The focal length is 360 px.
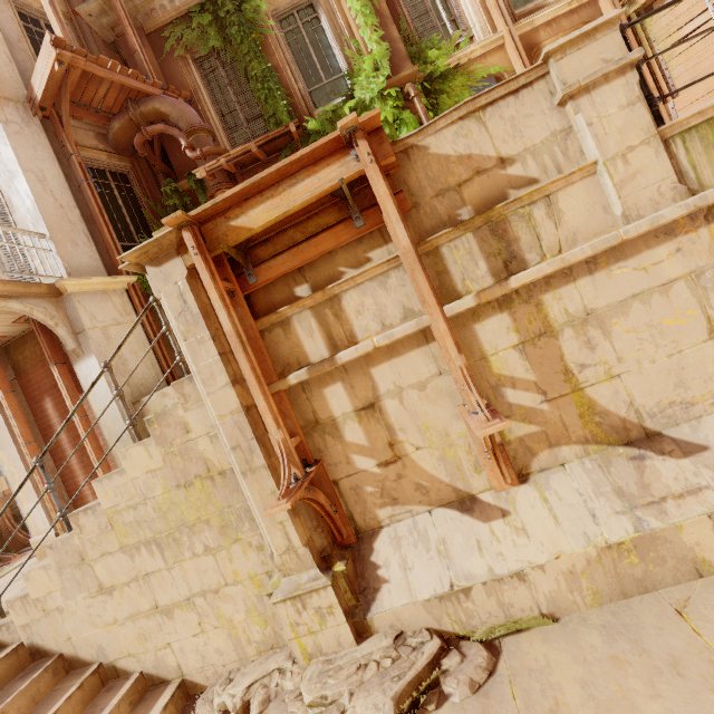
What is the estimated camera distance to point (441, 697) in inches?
113

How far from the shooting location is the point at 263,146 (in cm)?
728

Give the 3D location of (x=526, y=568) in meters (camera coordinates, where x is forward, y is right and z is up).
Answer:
(3.13, 1.48, -1.85)

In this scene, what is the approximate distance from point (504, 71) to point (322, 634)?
11037mm

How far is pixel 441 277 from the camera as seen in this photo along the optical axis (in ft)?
11.4

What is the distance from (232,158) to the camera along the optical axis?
23.8 ft

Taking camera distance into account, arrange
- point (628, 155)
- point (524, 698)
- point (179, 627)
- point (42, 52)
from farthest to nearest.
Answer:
point (42, 52), point (179, 627), point (628, 155), point (524, 698)

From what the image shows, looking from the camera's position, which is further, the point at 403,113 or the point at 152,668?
the point at 403,113

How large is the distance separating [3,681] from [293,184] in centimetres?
638

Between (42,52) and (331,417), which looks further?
(42,52)

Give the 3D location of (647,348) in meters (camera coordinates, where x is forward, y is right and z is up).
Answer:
(3.24, 2.64, 0.08)

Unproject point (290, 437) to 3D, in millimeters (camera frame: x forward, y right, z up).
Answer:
(3643, -677, -825)

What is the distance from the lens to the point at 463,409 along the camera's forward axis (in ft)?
10.8

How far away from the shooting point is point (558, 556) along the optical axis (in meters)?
3.09

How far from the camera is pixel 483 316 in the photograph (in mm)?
3430

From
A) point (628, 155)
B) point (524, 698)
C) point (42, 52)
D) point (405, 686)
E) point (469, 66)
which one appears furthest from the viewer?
point (469, 66)

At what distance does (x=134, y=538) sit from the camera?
4047 millimetres

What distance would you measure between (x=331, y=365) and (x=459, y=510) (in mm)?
1916

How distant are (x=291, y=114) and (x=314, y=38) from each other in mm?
2292

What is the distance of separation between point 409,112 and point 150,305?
734cm

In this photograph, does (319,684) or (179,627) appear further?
(179,627)

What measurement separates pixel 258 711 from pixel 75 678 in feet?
8.02

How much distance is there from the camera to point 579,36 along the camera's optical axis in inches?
121
